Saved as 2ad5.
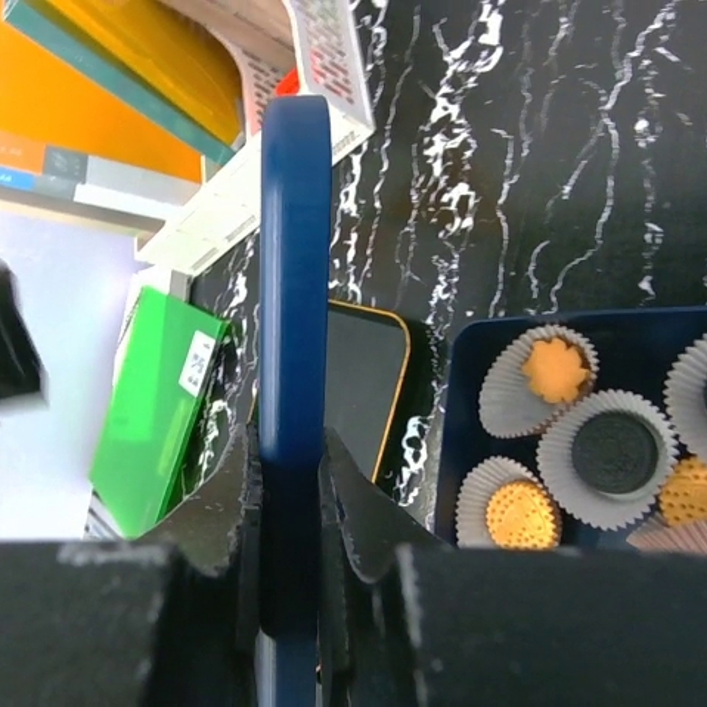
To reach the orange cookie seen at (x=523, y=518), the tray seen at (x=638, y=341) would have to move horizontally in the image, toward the left.
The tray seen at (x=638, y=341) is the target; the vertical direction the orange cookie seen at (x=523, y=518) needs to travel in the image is up.
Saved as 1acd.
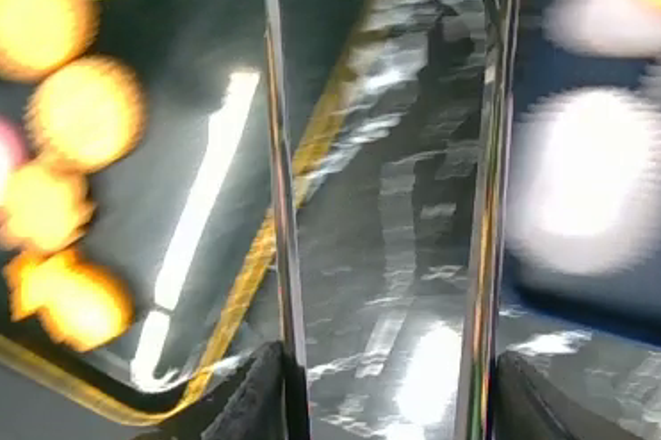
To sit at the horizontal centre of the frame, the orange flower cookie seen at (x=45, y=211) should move right.
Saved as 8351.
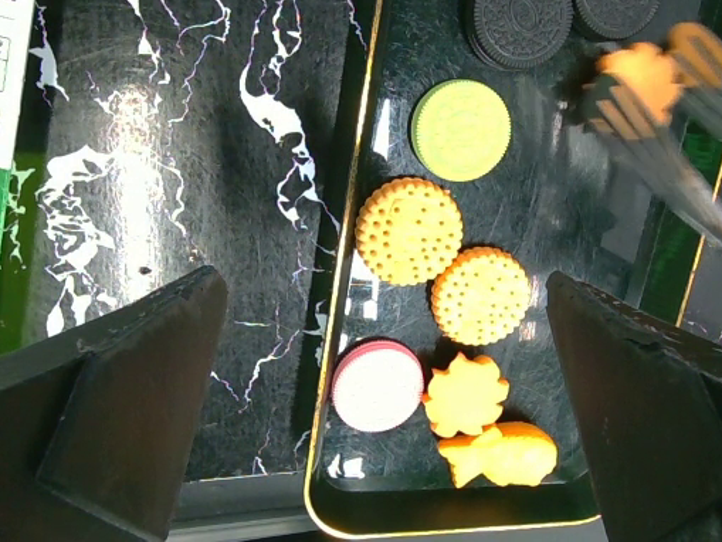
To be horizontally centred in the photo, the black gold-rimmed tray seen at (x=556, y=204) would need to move left.
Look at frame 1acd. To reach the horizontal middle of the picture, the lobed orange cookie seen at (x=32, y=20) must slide right.
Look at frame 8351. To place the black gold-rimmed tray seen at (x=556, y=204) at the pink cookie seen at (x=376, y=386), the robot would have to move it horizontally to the left in the image.
